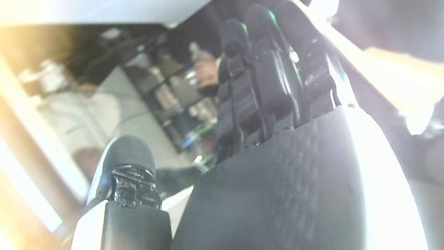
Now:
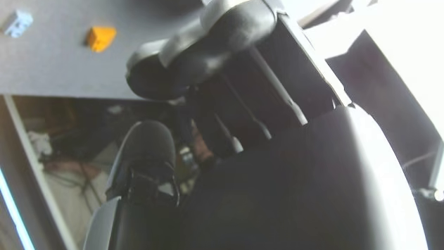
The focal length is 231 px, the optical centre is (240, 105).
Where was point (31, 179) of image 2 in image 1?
[19, 120]
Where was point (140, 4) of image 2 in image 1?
out of view
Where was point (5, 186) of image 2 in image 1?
out of view
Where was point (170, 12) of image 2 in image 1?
out of view
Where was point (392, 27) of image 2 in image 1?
out of view
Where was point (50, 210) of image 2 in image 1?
[47, 149]
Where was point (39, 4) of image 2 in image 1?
out of view
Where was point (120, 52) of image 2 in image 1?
out of view
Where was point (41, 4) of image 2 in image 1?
out of view
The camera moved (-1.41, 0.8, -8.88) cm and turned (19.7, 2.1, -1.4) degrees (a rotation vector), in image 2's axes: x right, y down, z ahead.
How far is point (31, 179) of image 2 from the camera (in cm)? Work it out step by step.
In image 1: (19, 120)
Lens distortion: small
Without the rotation = (19, 120) rotated by (-19.7, -2.1, 1.4) degrees = (-19, 201)
Shift in x = -19 - 31 = -50 px
Pixels from centre = -19 - 240 = -259 px
Depth = (focal length · move right - pixels from centre · move ahead) / shift = (231 · (-1.41) - (-259) · (-8.88)) / (-50) = (-325.71 - 2299.92) / (-50) = -2625.63 / (-50) = 52.5 cm
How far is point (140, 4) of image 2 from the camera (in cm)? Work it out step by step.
In image 1: out of view, so can't triangulate
Depth ≈ 33.5 cm
